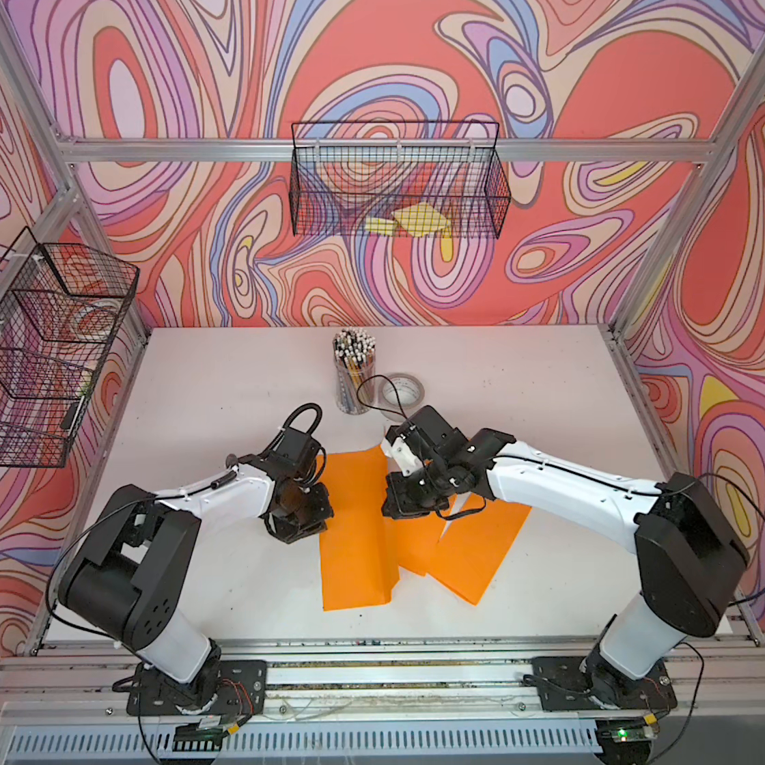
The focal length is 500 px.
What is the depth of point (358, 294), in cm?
120.1
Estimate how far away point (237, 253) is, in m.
1.11
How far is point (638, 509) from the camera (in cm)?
48.0
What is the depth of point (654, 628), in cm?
54.1
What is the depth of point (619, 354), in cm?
123.0
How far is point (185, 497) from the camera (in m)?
0.52
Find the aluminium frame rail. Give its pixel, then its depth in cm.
(370, 699), 74.2 cm
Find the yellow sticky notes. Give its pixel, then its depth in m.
(422, 219), 0.934 m
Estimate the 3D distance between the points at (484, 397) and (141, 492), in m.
0.79
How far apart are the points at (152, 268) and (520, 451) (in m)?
0.91
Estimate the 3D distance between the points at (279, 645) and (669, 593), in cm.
59.8
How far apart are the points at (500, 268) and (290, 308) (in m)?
0.51
